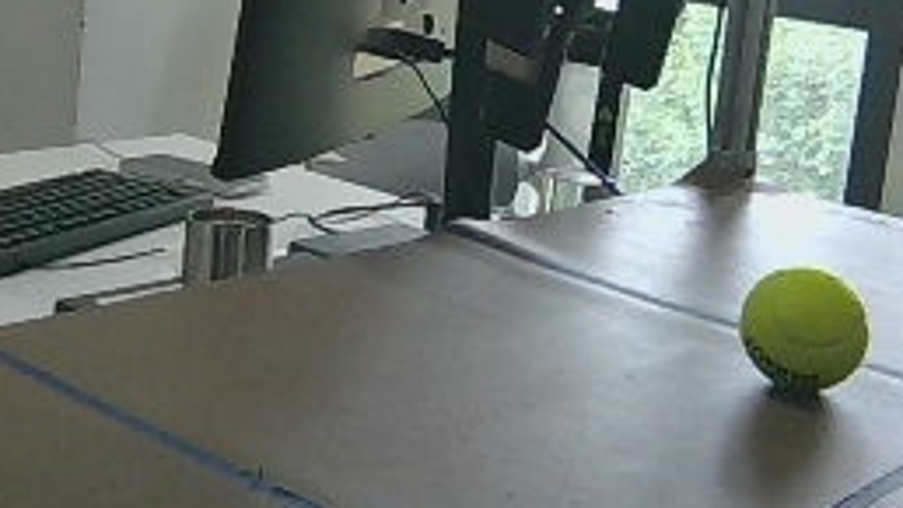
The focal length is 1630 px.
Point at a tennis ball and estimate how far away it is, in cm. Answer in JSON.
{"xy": [799, 313], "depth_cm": 85.9}
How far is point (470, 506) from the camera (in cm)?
68.9
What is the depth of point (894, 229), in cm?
129.3
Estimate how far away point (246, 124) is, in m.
1.09
